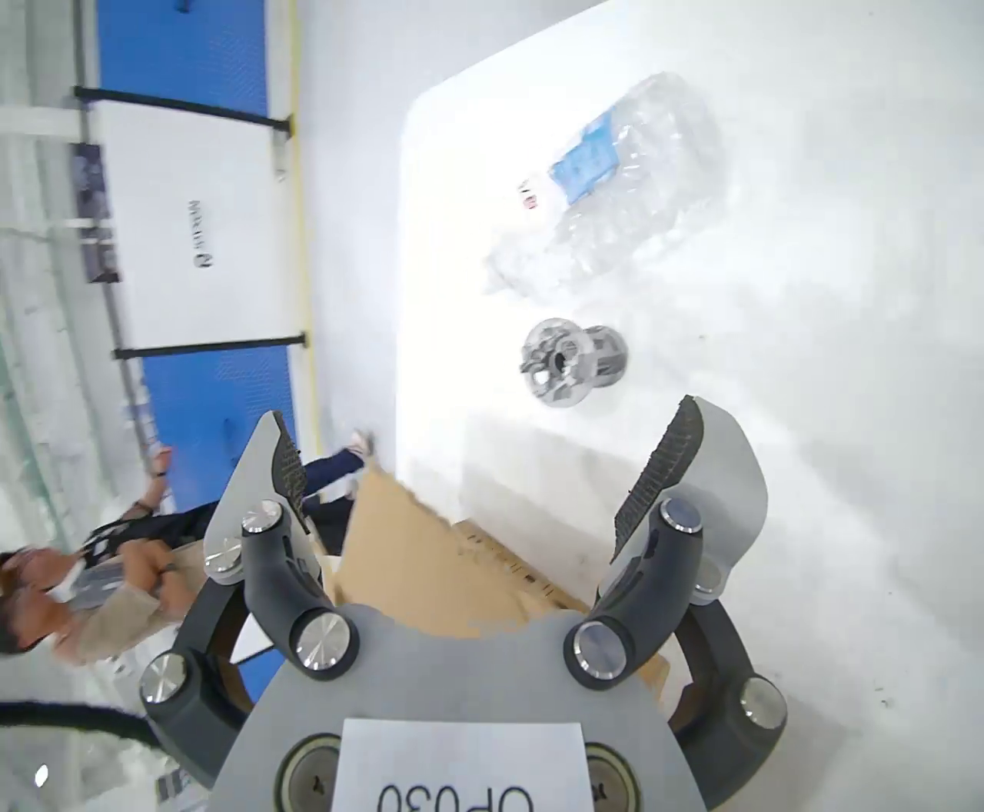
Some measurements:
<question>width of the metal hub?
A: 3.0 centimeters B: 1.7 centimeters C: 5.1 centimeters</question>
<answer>C</answer>
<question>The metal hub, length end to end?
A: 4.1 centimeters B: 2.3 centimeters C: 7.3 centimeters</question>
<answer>C</answer>
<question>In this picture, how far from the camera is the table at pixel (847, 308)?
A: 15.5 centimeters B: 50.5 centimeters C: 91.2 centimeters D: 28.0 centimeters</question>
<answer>A</answer>
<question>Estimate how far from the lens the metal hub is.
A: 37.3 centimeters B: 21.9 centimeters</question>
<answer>B</answer>
